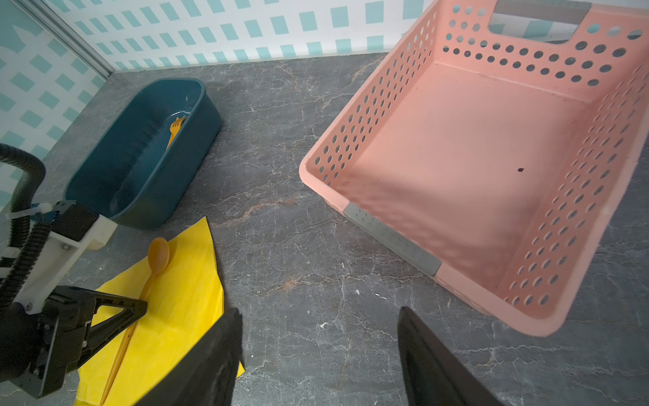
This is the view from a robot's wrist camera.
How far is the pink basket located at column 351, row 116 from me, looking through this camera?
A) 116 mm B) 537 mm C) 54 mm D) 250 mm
D
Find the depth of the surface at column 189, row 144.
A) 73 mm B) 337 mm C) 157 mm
B
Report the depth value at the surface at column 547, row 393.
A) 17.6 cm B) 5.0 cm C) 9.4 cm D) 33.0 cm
A
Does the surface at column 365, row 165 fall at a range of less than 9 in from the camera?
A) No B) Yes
A
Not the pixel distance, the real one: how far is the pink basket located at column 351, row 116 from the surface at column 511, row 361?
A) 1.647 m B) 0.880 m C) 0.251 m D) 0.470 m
C
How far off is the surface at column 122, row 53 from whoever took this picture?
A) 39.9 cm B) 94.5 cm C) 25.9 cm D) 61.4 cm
D
